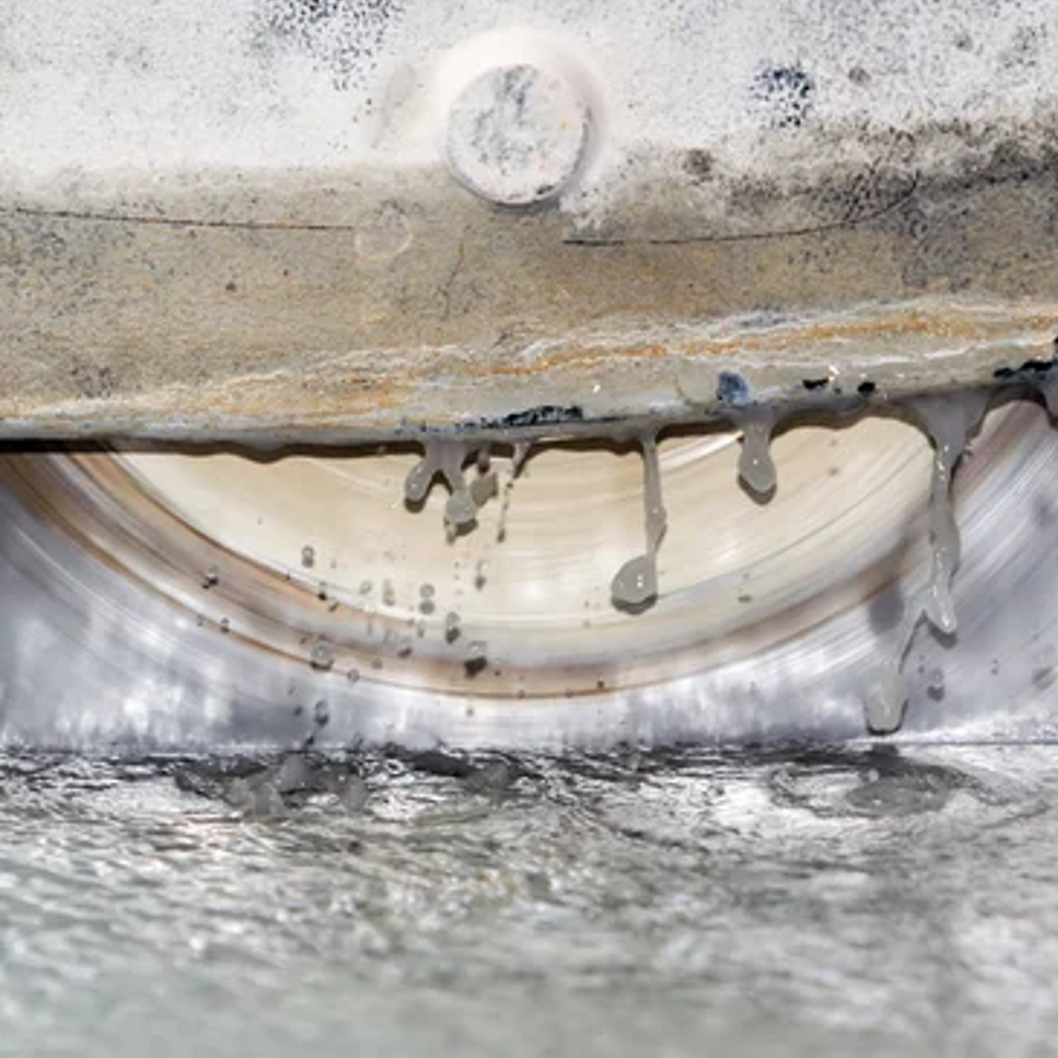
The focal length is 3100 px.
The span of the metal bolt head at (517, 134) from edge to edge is 0.030 m.
